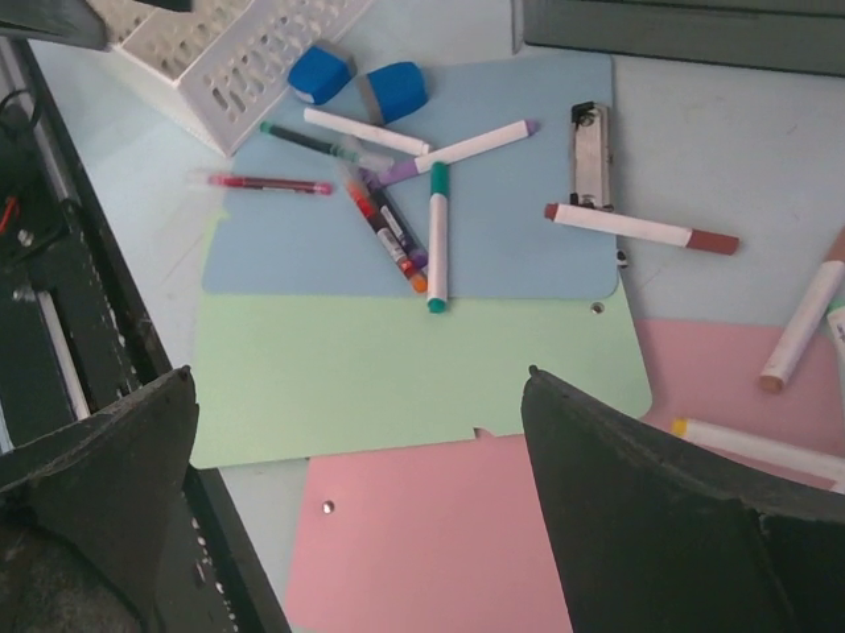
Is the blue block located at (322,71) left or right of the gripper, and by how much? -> Left by 3 centimeters
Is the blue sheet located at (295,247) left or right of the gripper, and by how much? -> Left by 5 centimeters
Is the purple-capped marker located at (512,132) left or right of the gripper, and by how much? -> Right by 11 centimeters
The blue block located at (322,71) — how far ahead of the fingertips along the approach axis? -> 39 centimeters
